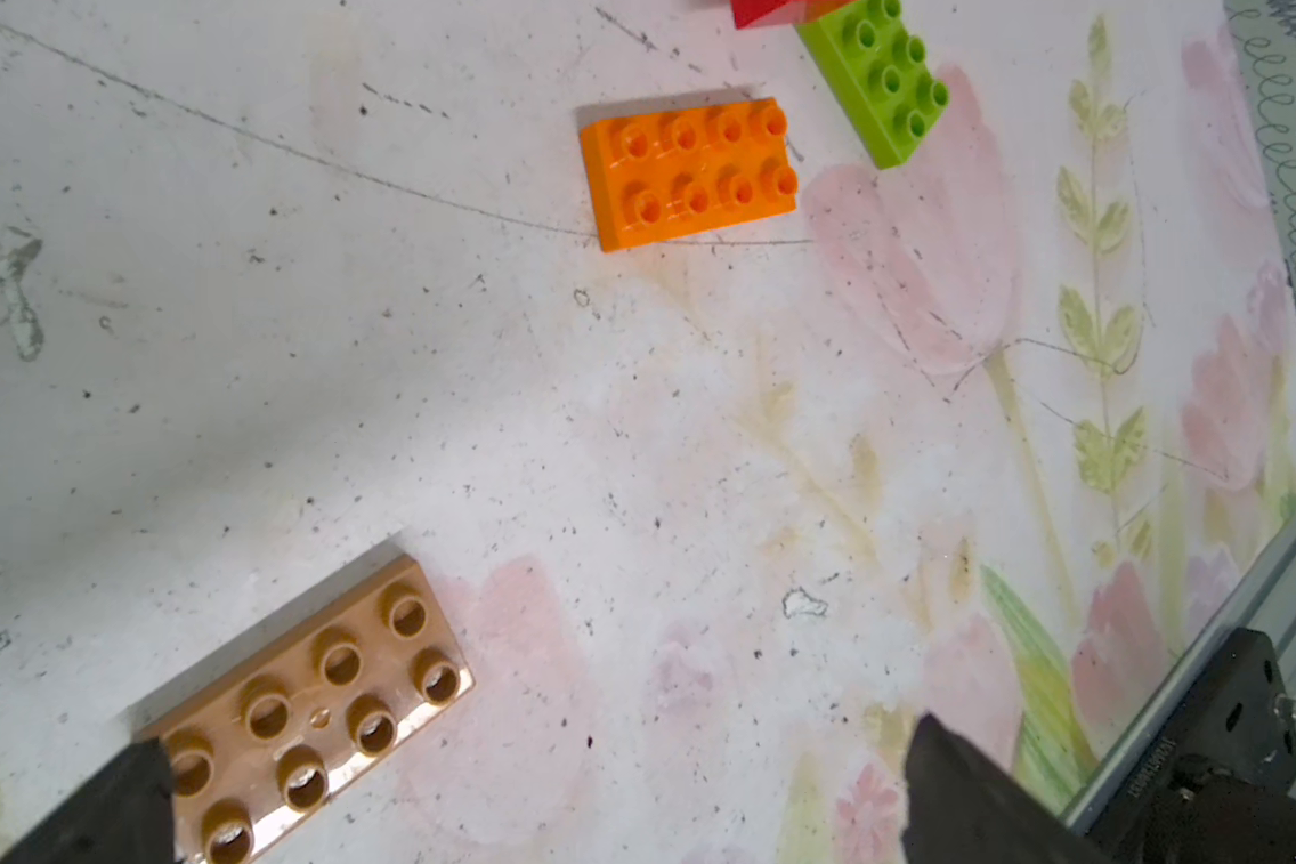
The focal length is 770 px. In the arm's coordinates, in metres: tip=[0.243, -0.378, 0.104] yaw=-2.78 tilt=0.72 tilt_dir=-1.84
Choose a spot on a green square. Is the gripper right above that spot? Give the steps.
Green square: at (860, 42)
Going straight down, the gripper lands at: (373, 631)
Gap right in the picture ≈ 0.146 m
Gap up in the picture ≈ 0.151 m
Picture right, in the arm's axes = (cos(yaw), sin(yaw)) = (cos(-2.78), sin(-2.78)) = (-0.935, -0.354)
Picture up, in the arm's axes = (-sin(yaw), cos(yaw)) = (0.354, -0.935)
Move = gap right × picture right + gap up × picture up = 0.146 × (-0.935, -0.354) + 0.151 × (0.354, -0.935) = (-0.083, -0.193) m
Target = tip + move = (0.243, -0.378) + (-0.083, -0.193) = (0.160, -0.571) m
Length of the move = √((-0.083)² + (-0.193)²) = 0.210 m
Lined up (within 0.02 m)? 0.210 ≥ 0.02, so no
